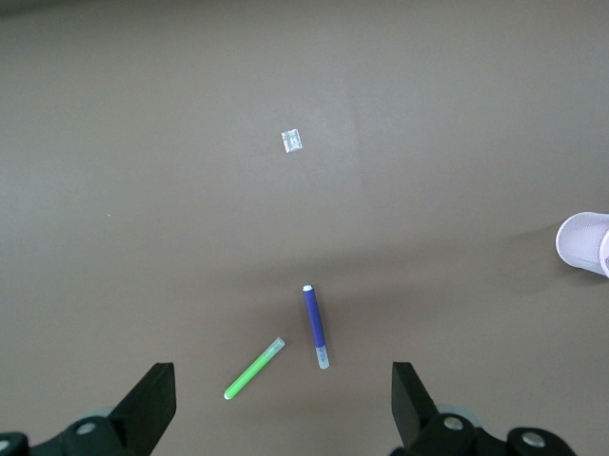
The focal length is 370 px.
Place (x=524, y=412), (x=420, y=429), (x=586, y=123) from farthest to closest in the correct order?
(x=524, y=412)
(x=586, y=123)
(x=420, y=429)

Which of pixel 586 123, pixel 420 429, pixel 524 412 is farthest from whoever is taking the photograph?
pixel 524 412

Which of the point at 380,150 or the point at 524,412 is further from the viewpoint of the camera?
the point at 524,412

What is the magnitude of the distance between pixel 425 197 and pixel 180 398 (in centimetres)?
50.2

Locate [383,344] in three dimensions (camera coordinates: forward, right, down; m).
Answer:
(0.565, 0.117, 0.173)

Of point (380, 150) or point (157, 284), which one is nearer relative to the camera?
point (380, 150)

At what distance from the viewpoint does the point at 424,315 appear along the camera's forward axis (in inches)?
21.87

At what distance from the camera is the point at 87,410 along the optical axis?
0.613m

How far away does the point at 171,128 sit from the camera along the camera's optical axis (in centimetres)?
54.2

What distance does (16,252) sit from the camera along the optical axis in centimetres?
58.4

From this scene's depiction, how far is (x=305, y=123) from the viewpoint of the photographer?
20.85 inches

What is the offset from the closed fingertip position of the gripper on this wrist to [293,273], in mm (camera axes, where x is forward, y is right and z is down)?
(396, -11, 0)

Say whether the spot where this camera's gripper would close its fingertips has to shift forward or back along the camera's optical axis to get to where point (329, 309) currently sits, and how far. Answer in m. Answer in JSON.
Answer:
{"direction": "forward", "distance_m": 0.399}

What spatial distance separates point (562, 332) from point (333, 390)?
357 mm

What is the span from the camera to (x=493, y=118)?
513 mm

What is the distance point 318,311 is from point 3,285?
0.511 meters

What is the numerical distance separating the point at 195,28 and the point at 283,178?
245mm

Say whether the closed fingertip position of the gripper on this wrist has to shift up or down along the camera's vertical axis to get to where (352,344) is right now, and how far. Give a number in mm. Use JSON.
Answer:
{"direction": "down", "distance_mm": 111}

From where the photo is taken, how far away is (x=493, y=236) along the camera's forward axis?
53.4cm

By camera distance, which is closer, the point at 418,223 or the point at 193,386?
the point at 418,223

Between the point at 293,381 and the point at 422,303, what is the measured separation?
23.5 centimetres

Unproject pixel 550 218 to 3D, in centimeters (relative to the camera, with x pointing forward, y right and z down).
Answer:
(52.5, 34.9, -2.0)

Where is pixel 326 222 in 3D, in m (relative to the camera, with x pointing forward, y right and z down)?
(0.547, 0.029, -0.014)

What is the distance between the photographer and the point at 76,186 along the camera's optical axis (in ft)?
1.848

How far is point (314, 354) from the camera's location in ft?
1.885

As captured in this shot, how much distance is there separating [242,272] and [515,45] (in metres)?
0.502

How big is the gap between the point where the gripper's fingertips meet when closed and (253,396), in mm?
478
